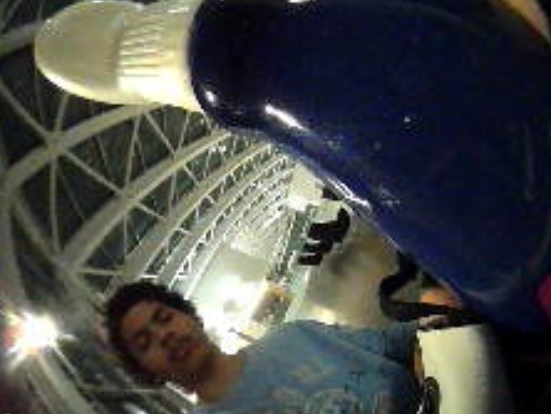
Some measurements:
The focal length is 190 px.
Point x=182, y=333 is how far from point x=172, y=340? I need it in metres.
0.030 m
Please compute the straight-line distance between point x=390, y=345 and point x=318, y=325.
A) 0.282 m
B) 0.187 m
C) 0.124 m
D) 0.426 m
B) 0.187 m
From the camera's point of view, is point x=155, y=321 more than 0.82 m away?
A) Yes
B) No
B) No
